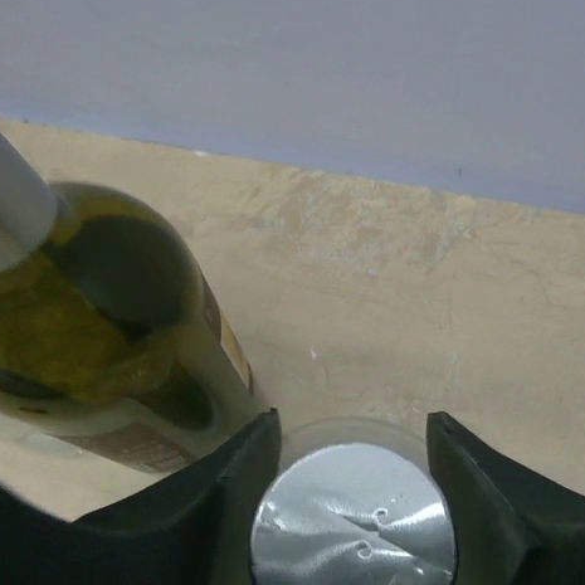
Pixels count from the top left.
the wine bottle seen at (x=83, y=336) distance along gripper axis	1.1 centimetres
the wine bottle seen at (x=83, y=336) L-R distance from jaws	6.9 centimetres to the left
